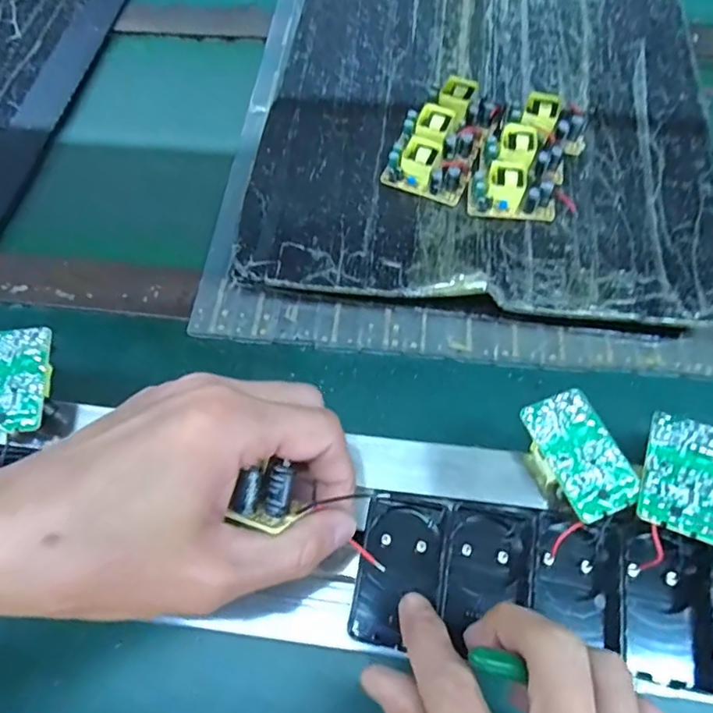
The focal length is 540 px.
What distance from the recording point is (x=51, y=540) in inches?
6.69

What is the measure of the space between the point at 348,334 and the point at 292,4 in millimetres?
412

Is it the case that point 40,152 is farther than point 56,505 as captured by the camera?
Yes

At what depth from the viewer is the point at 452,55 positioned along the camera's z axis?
49.2 centimetres

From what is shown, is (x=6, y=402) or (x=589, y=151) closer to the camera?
(x=6, y=402)

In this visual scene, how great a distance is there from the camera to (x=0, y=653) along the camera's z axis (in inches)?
14.10

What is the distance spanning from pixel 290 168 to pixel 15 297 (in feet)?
0.82

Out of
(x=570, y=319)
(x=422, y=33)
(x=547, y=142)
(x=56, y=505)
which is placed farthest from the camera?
(x=422, y=33)

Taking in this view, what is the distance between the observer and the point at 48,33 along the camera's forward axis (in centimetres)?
59.2

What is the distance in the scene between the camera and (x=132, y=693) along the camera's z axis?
13.04 inches

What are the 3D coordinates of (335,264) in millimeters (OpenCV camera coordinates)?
(-15, -68, 397)

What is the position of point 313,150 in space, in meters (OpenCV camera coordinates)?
(-0.035, -0.171, 0.449)

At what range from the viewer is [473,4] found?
52.4cm

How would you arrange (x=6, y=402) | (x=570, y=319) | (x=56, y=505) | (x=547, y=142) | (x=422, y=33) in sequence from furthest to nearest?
(x=422, y=33), (x=547, y=142), (x=570, y=319), (x=6, y=402), (x=56, y=505)

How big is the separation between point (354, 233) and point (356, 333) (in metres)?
0.07

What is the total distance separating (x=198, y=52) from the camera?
589mm

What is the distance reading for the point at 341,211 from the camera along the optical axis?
0.42 metres

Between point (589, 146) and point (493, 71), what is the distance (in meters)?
0.12

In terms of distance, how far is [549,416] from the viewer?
288 mm

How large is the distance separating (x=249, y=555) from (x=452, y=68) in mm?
457

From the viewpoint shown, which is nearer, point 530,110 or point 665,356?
point 665,356

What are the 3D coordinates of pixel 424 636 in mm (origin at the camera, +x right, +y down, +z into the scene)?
(28, 115, 222)

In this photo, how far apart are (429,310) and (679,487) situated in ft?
0.67
